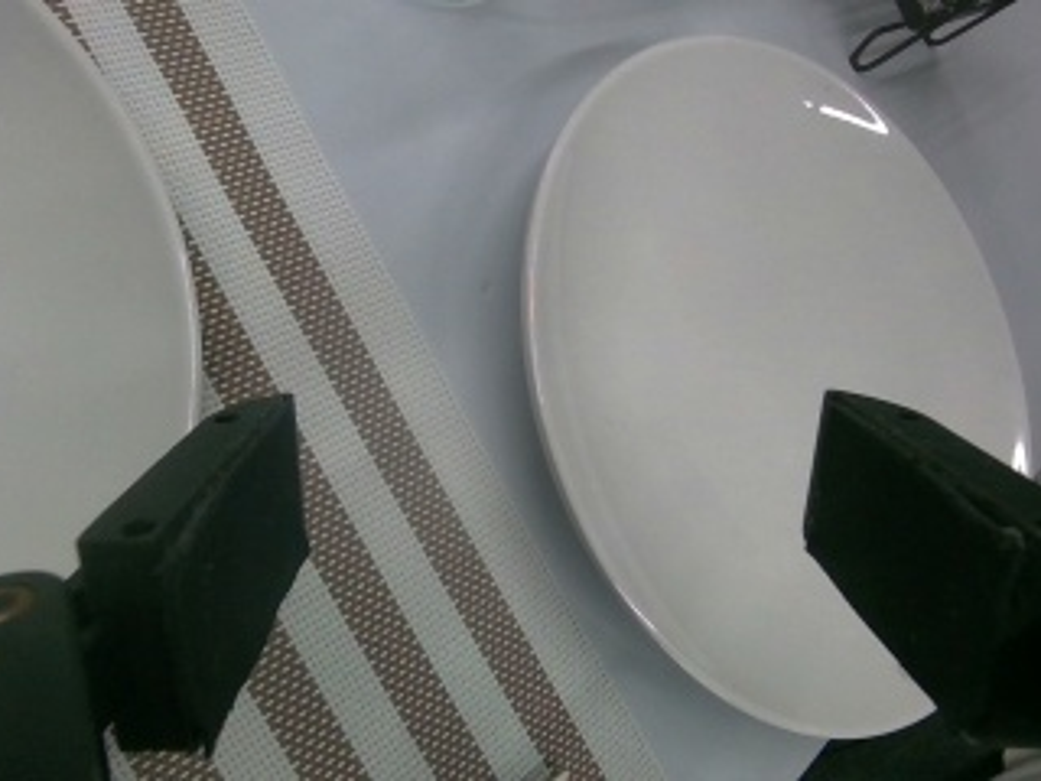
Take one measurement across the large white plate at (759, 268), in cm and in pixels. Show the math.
Real size ≈ 19.7 cm
Edges: (663, 45), (890, 727)
Apparent size = √((890 − 663)² + (727 − 45)²) = 719 px
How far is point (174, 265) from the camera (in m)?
0.132
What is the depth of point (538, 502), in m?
0.178
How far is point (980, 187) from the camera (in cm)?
31.6
